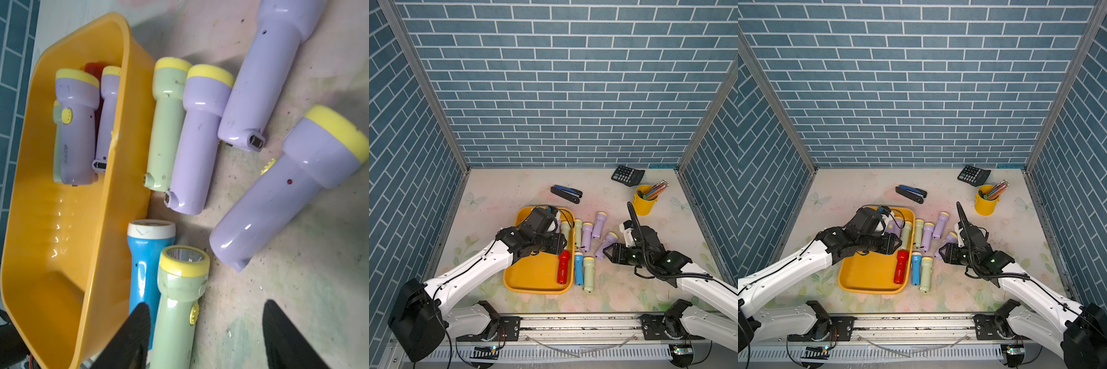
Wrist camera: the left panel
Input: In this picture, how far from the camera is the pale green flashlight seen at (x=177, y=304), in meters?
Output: Somewhere near 0.175m.
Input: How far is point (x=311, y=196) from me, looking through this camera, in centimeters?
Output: It's 13.1cm away.
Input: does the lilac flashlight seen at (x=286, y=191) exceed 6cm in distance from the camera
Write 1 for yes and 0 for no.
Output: 1
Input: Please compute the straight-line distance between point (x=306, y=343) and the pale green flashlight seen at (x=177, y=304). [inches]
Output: Best guess: 5.1in.
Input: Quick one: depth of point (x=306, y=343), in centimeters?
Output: Looks like 6.4cm.
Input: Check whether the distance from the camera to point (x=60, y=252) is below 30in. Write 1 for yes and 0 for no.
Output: 1
